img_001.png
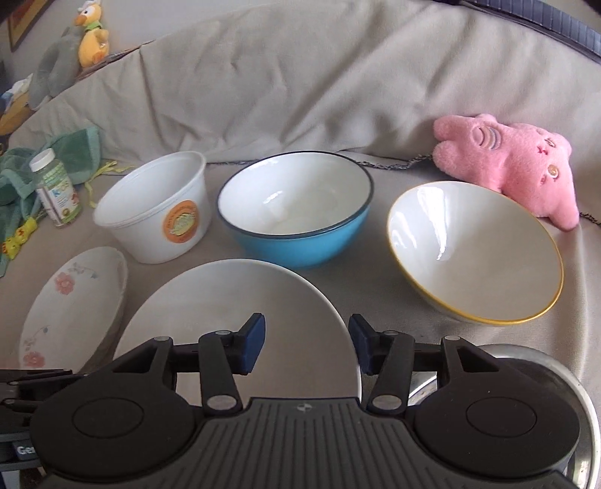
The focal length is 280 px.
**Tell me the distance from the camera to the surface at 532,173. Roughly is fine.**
It's roughly 26 centimetres from the lens.

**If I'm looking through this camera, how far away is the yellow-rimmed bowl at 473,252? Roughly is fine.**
The yellow-rimmed bowl at 473,252 sits about 24 centimetres away.

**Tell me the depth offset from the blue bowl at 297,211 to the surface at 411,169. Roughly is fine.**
Around 9 centimetres, I think.

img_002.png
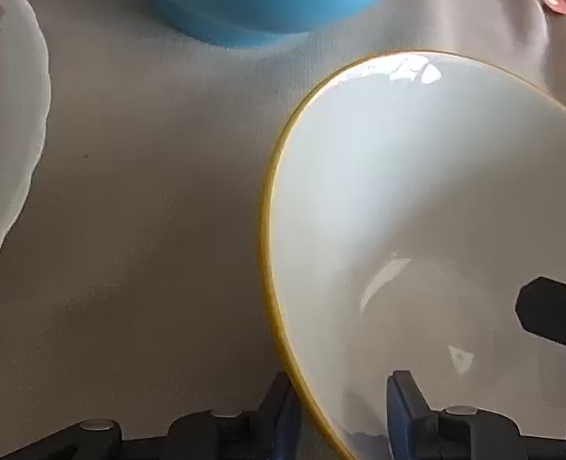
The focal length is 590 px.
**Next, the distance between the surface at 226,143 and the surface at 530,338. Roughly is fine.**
13 centimetres

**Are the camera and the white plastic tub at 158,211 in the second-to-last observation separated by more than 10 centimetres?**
Yes

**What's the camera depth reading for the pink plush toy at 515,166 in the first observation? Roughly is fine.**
The depth is 27 centimetres.

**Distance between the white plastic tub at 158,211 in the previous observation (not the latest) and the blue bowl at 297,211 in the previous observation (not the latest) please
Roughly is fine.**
About 14 centimetres.

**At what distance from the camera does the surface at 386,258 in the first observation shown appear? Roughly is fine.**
Roughly 26 centimetres from the viewpoint.

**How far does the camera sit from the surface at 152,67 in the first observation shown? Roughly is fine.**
Its depth is about 42 centimetres.

